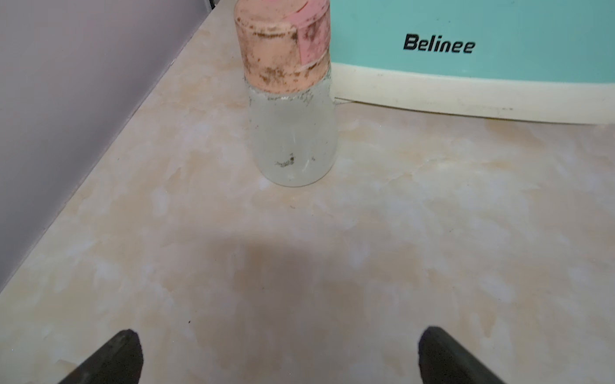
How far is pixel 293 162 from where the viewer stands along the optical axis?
199 millimetres

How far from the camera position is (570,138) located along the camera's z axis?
230mm

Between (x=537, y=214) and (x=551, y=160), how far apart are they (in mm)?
45

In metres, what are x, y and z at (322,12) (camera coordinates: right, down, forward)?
(0.006, -0.080, 0.140)

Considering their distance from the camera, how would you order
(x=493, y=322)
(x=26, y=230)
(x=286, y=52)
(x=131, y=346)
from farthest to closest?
1. (x=26, y=230)
2. (x=493, y=322)
3. (x=286, y=52)
4. (x=131, y=346)

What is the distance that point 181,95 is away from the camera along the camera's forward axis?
0.28 meters

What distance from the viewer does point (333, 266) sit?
0.613 ft

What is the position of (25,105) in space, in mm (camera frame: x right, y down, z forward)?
(-250, -72, 230)

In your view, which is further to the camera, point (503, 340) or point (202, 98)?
point (202, 98)

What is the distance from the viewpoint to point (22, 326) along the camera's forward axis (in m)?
0.17

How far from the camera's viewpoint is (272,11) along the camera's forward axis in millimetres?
138

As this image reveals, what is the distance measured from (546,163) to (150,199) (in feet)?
0.94

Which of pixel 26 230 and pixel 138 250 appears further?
pixel 26 230

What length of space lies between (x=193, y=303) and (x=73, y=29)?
10.93 inches

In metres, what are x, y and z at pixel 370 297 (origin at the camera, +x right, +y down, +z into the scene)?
(0.035, 0.057, 0.177)

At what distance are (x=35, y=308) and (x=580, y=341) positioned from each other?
315 mm

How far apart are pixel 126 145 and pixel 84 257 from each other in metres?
0.10

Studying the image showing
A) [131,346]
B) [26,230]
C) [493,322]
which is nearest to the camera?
[131,346]

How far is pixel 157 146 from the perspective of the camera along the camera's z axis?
24.4 cm

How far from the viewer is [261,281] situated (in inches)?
7.18

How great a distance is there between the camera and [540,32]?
19.6 centimetres

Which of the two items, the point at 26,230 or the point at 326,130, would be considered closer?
the point at 326,130

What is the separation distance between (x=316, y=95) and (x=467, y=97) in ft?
0.42
